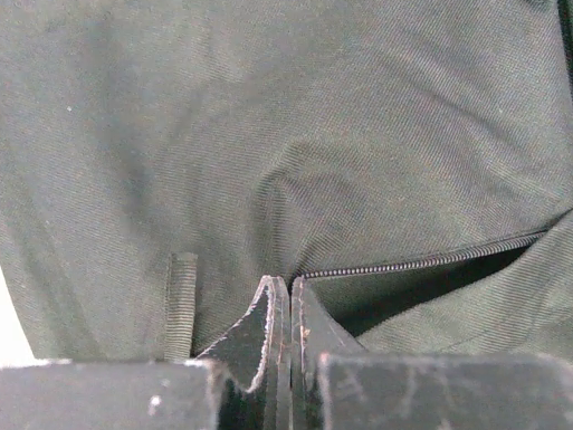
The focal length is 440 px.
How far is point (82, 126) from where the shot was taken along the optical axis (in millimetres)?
211

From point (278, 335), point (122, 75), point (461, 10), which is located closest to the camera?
point (278, 335)

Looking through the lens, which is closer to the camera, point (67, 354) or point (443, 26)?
point (443, 26)

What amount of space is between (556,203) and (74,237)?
0.219m

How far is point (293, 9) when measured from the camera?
18.7 cm

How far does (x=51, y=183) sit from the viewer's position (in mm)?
212

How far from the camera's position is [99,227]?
0.206m

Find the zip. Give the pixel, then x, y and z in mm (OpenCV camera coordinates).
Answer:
[421,265], at (59, 22, 187)

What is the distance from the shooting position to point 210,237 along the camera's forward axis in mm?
198

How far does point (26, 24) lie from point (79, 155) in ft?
0.211

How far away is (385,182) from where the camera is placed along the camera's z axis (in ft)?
0.617

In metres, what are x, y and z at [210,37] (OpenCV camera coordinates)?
(-0.033, -0.077, 0.195)

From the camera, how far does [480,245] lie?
0.186 meters

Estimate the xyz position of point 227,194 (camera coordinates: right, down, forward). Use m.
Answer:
(-0.026, -0.009, 0.194)

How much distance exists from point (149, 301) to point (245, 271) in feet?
0.157

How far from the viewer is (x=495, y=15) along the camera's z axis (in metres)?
0.180

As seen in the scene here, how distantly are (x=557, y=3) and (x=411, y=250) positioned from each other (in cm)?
11.8

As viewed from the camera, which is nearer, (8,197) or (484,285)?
(484,285)
